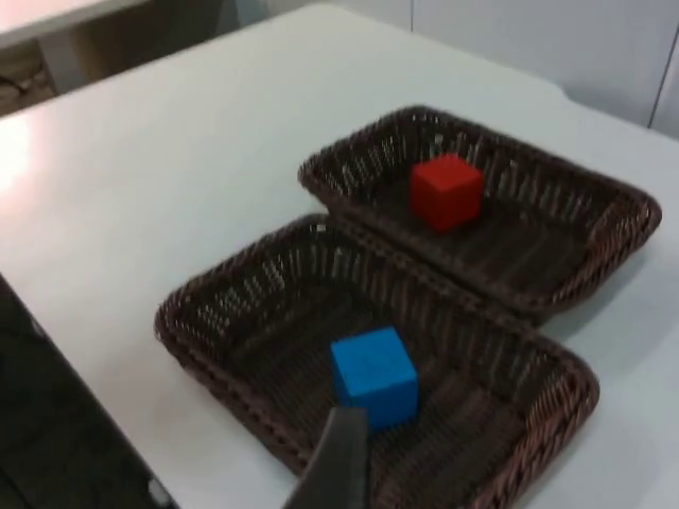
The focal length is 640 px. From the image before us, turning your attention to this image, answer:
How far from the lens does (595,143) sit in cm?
75.6

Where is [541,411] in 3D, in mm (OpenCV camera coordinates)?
(138, 95, 443)

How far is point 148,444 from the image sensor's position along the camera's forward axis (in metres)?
0.482

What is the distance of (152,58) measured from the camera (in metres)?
1.524

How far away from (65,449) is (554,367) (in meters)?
1.197

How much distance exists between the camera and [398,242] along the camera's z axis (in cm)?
54.4

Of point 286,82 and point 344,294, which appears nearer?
point 344,294

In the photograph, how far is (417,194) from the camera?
62.8 centimetres

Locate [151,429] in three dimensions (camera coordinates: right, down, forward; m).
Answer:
(-0.141, 0.119, 0.491)

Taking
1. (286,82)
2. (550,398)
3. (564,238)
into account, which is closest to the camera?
(550,398)

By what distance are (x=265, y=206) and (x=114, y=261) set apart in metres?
0.166

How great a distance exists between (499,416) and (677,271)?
249mm

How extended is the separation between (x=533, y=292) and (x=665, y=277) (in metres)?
0.129

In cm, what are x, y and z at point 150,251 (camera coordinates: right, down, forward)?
(-19.0, -2.1, 65.3)

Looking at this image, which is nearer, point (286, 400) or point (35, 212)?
point (286, 400)

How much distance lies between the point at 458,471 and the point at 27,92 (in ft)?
8.314

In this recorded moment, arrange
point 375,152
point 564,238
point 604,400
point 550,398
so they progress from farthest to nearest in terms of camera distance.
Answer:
point 375,152
point 564,238
point 604,400
point 550,398

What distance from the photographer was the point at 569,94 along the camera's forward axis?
2.840ft

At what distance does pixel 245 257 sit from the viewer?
544mm

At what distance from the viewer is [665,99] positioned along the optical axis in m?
0.771

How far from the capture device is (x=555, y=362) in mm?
438

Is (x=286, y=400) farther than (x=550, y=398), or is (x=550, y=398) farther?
(x=286, y=400)

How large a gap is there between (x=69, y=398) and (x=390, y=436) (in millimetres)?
1186
